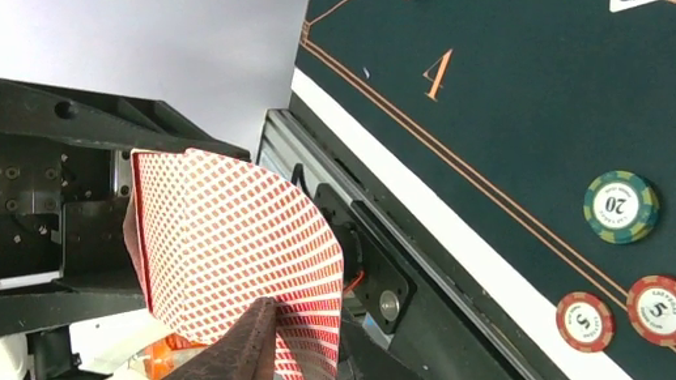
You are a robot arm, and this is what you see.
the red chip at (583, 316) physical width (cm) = 3.6
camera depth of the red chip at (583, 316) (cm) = 33.1
